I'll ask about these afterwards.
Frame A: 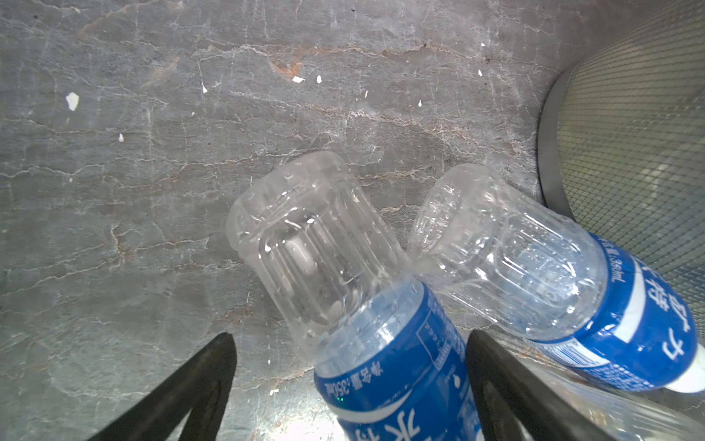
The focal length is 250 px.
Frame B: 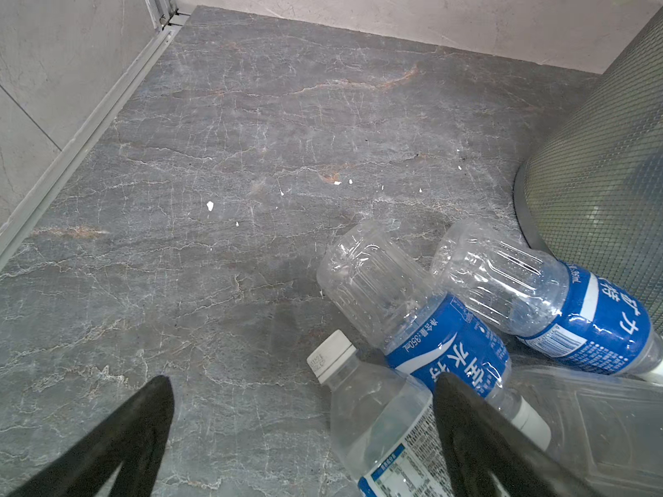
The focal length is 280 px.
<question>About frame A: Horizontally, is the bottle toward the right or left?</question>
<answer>right</answer>
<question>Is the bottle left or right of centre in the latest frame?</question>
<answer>right</answer>
